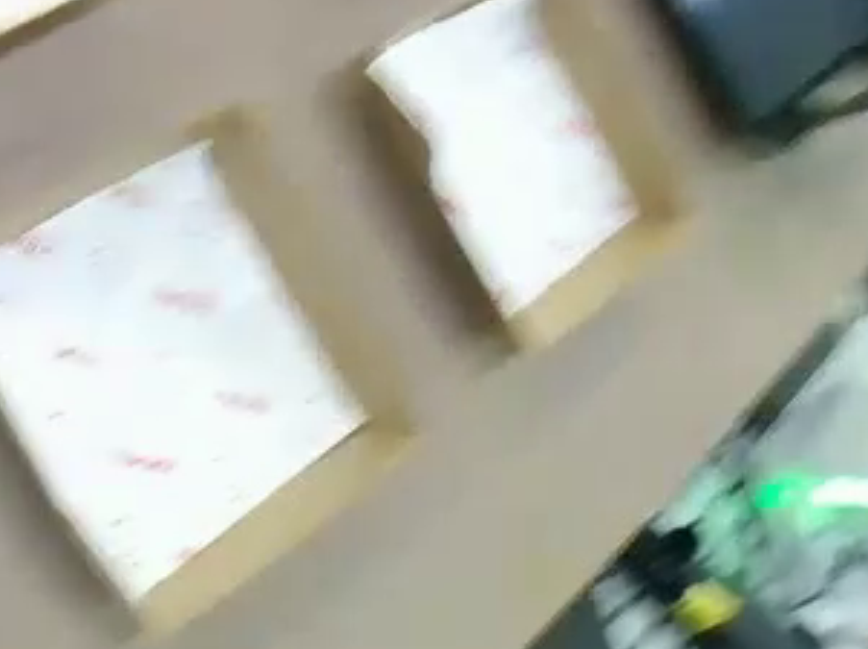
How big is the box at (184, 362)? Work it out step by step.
Physical size ≈ 14.9 cm
Endpoints: (90, 198), (289, 546)
Size in pixels = √((289 − 90)² + (546 − 198)²) = 401 px
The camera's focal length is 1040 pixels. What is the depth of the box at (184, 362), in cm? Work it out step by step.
Distance from the camera = focal length × physical size / size in pixels = 1040 × 14.9 / 401 = 38.6 cm
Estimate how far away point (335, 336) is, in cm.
41.4
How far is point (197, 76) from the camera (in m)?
0.390
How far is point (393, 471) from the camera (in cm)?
42.4
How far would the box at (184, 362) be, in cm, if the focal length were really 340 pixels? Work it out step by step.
Distance from the camera = focal length × physical size / size in pixels = 340 × 14.9 / 401 = 12.6 cm
